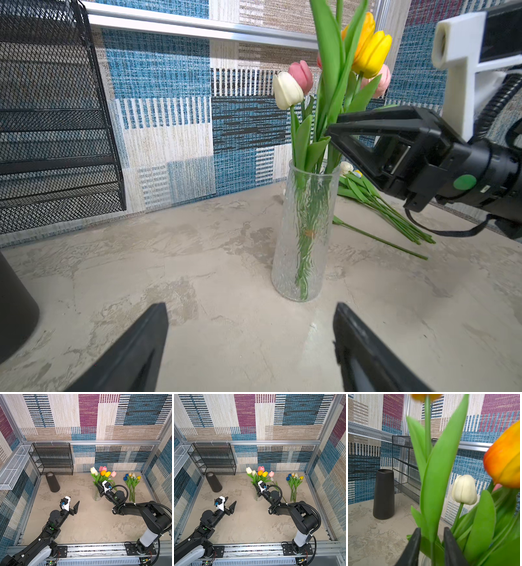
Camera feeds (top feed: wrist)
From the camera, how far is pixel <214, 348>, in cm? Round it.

29cm

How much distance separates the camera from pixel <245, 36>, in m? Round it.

0.48m

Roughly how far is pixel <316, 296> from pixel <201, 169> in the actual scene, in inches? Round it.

16in

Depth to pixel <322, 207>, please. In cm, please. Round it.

29cm

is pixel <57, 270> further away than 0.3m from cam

Yep

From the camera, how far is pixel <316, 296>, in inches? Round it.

14in

